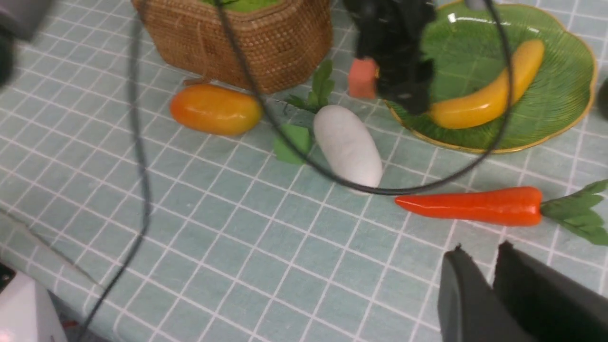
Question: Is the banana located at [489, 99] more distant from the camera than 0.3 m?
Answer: yep

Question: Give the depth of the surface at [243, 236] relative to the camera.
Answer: Close to 0.499 m.

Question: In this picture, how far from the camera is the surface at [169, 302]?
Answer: 0.470 m or so.

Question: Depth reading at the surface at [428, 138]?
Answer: The camera is 0.496 m from the surface at [428, 138].

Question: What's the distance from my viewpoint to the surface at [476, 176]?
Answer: That's 0.492 m.

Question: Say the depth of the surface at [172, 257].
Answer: Its depth is about 0.499 m.

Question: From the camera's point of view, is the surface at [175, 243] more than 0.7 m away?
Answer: nope

